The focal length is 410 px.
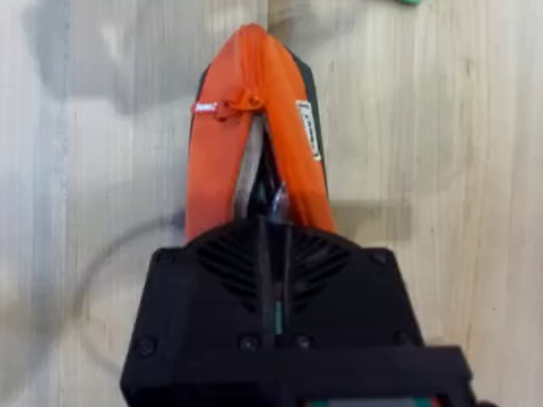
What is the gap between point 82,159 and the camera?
0.948 feet

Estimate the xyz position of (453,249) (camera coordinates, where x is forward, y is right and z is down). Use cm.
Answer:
(30.2, 13.2, 3.3)

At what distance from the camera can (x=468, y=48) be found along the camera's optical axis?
0.973ft

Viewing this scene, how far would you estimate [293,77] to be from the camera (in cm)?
23.4

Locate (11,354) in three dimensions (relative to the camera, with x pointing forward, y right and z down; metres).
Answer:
(0.293, -0.183, 0.107)

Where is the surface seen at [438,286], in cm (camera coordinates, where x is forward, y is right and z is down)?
(30.2, 12.2, 6.1)

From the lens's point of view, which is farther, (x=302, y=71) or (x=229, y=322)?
(x=302, y=71)

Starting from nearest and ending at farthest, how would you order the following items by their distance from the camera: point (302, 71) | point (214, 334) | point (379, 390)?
point (379, 390)
point (214, 334)
point (302, 71)

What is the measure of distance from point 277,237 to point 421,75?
19.0 centimetres

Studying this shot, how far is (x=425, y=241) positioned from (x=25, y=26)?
0.319m

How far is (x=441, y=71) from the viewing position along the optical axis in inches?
11.67

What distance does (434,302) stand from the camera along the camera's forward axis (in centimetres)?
30.3

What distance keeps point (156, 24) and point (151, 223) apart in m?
0.139

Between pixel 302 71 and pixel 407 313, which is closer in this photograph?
pixel 407 313

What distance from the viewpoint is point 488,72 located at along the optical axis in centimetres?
29.8

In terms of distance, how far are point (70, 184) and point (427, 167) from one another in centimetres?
25.3

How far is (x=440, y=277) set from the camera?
0.991 ft

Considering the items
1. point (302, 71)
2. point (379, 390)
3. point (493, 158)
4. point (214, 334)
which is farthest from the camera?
point (493, 158)

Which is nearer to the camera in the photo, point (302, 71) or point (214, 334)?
point (214, 334)

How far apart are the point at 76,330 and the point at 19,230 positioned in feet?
0.266

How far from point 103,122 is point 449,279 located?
27.2cm

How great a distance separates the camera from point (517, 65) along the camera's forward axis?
29.8 cm

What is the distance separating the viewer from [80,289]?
0.293 meters
